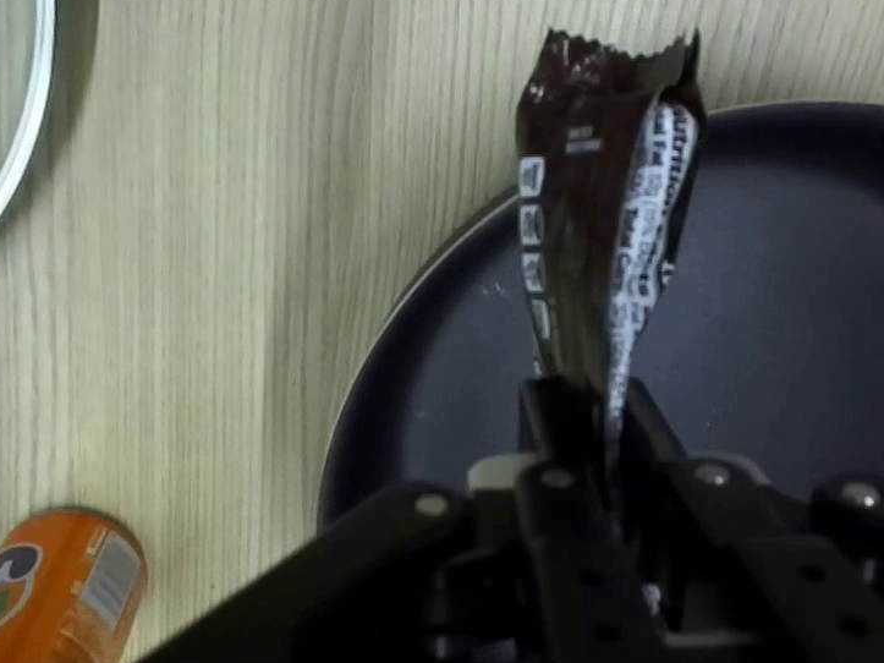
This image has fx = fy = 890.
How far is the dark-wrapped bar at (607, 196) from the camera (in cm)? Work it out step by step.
Real span ~ 6.4 cm
Opposite edges: (599, 433), (613, 48)
Span in the image = sqrt((613 - 599)**2 + (433 - 48)**2) = 385 px
Distance = focal length * real span / span in the image = 890 * 6.4 / 385 = 14.8 cm
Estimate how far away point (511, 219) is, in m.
0.249
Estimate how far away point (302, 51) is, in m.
0.283
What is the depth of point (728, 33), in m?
0.289
